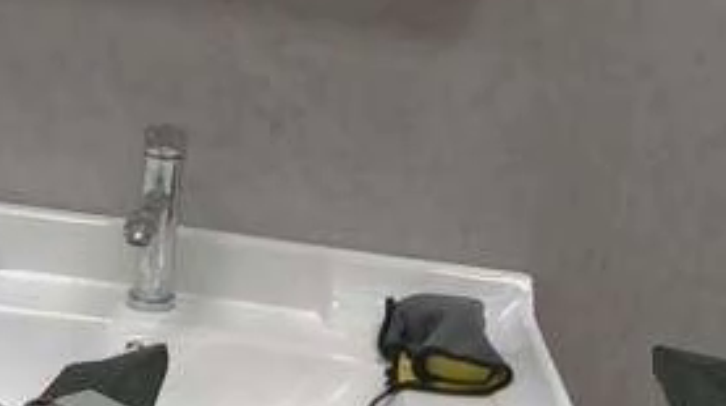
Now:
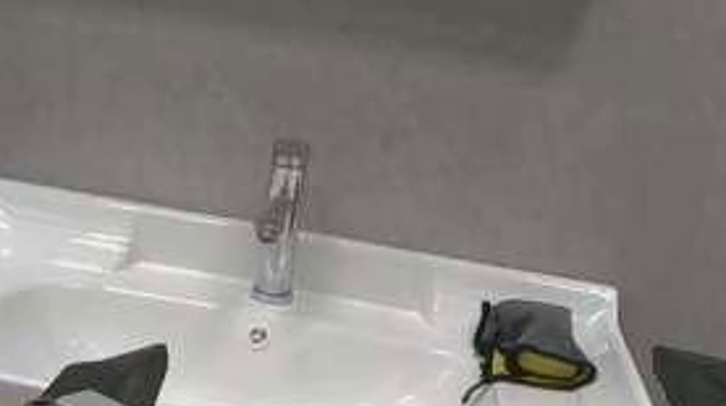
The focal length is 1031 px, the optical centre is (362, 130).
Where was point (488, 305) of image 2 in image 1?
[392, 302]
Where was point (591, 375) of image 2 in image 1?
[506, 378]
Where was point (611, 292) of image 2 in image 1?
[526, 280]
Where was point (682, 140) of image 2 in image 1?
[597, 112]
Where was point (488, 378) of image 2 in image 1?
[394, 386]
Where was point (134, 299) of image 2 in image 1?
out of view
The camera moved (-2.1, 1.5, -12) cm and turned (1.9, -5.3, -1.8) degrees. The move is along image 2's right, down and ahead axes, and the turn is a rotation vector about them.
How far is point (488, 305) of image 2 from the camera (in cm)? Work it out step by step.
Same point in image 1: (392, 302)
Lens distortion: small
Corrected for the turn = (392, 302) rotated by (-1.9, 5.3, 1.8) degrees = (482, 341)
Disparity in y = 341 - 305 = 36 px
Pixels from centre = 341 - 130 = 211 px
Depth = (focal length * move down - pixels from centre * move ahead) / disparity = (1031 * 1.5 - 211 * (-12)) / 36 = (1546.5 - (-2532)) / 36 = 4078.5 / 36 = 113.3 cm
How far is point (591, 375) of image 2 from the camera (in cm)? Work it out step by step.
Same point in image 1: (506, 378)
Lens distortion: small
Corrected for the turn = (506, 378) rotated by (-1.9, 5.3, 1.8) degrees = (598, 425)
Disparity in y = 425 - 375 = 50 px
Pixels from centre = 425 - 130 = 295 px
Depth = (focal length * move down - pixels from centre * move ahead) / disparity = (1031 * 1.5 - 295 * (-12)) / 50 = (1546.5 - (-3540)) / 50 = 5086.5 / 50 = 101.7 cm
